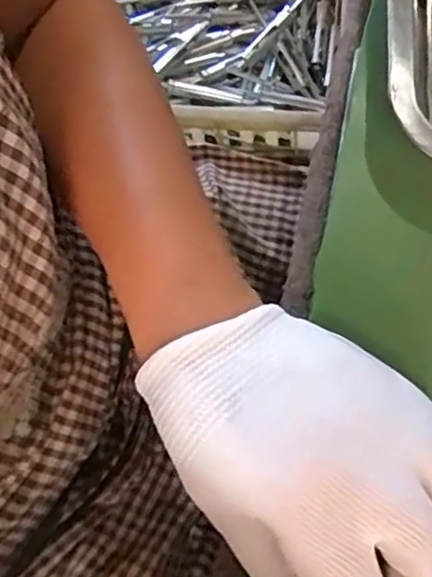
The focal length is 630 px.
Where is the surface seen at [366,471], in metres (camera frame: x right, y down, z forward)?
(0.051, 0.059, 0.217)

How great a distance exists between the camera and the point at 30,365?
11.88 inches

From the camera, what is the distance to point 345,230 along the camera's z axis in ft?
0.966

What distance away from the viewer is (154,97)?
32.5 cm

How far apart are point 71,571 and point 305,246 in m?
0.264

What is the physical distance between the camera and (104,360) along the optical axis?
41.5 centimetres

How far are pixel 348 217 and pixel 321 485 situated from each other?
0.128m

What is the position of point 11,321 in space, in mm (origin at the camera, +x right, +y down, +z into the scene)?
(-76, 10, 256)

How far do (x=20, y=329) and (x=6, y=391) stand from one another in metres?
0.035

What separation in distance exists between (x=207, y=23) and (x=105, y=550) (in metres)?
0.563

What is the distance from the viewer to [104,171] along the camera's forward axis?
0.290 metres

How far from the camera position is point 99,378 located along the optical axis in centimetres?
41.1

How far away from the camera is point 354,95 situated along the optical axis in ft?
1.001

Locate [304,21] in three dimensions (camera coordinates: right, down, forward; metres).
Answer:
(0.110, -0.334, 0.734)

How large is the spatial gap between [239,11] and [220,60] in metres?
0.070

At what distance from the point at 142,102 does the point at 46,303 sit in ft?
0.368

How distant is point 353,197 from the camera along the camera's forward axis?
11.64 inches

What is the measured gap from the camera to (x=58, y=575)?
428 mm
